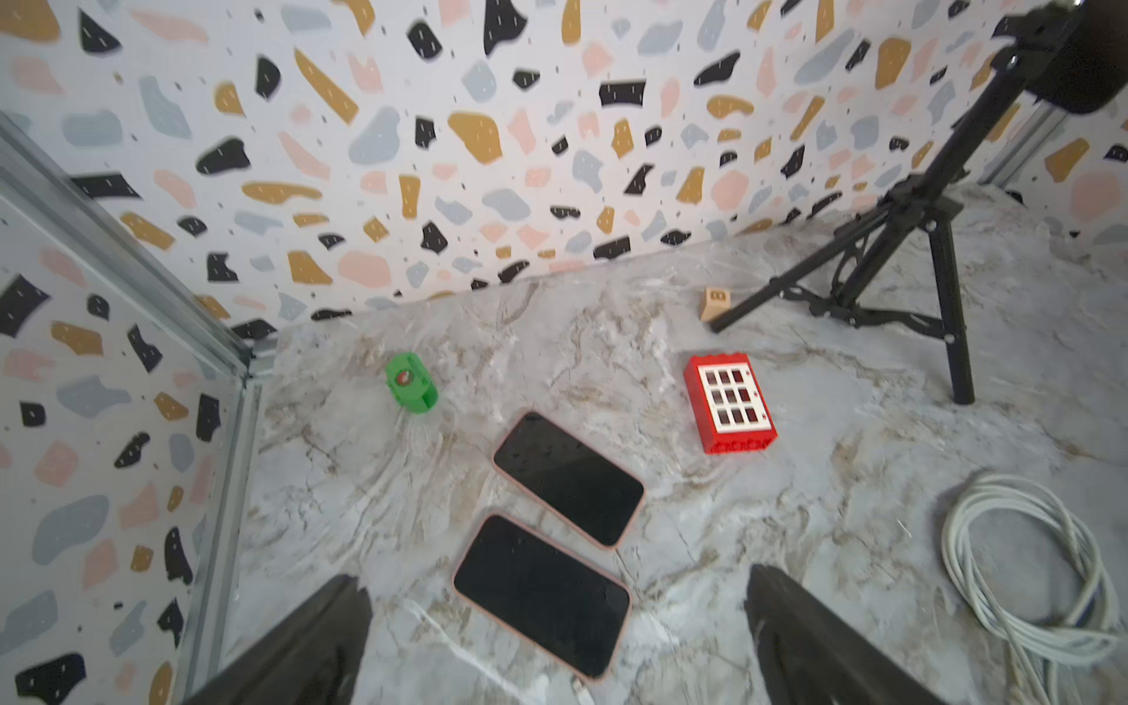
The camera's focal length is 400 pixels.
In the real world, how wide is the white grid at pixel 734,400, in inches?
Best guess: 2.1 inches.

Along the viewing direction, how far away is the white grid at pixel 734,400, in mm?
410 millimeters, roughly.

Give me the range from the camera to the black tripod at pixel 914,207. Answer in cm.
36.7 centimeters from the camera.

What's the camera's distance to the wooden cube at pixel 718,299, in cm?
The depth is 48.7 centimeters.

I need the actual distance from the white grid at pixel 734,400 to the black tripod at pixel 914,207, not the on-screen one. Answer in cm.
~23.1 centimeters

